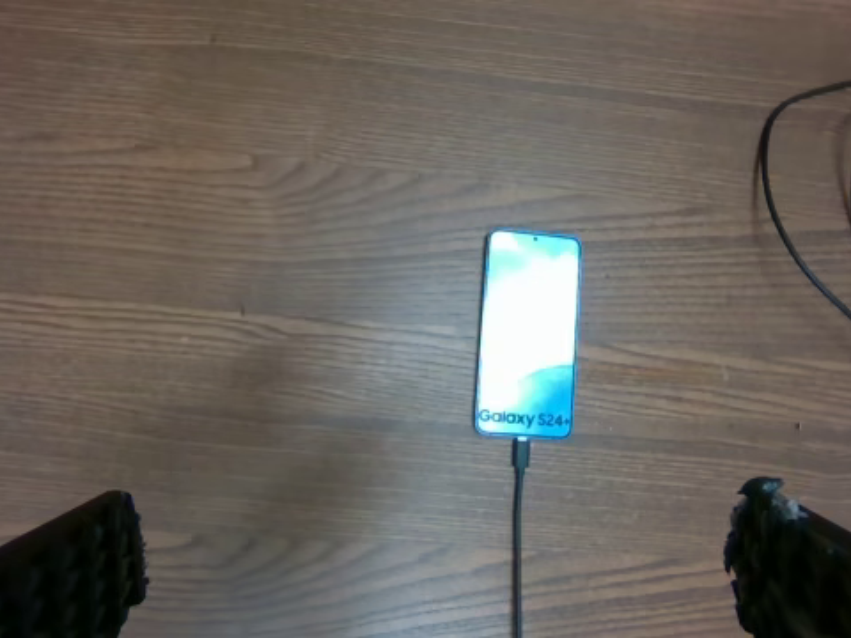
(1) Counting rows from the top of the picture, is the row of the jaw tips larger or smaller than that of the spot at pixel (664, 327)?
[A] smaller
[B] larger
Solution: [B] larger
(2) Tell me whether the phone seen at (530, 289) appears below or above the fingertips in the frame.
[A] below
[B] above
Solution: [B] above
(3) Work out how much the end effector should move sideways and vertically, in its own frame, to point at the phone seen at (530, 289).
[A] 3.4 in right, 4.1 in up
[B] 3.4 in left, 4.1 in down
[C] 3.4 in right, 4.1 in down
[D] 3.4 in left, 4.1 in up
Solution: [C] 3.4 in right, 4.1 in down
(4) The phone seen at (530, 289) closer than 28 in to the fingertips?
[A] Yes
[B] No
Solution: [A] Yes
